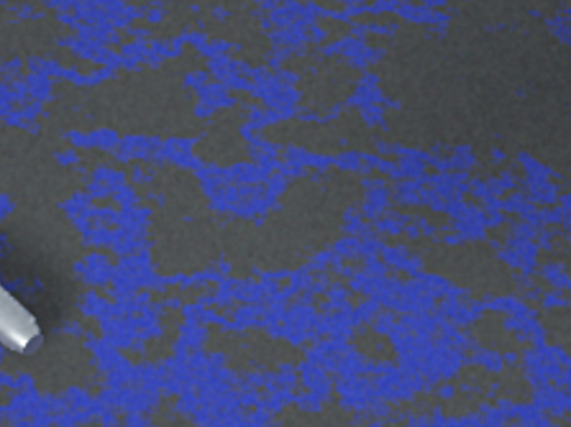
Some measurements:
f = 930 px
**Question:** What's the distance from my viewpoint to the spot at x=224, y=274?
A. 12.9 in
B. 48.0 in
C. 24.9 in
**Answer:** A

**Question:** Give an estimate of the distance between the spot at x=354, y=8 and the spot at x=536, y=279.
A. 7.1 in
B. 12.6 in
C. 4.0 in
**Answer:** A

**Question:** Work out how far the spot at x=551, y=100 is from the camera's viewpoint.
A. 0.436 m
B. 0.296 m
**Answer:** A

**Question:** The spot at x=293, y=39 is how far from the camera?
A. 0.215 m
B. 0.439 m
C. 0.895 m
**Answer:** B

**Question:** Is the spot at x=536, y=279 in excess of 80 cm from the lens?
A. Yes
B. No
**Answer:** B

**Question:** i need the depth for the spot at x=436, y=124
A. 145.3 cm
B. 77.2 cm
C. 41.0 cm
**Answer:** C

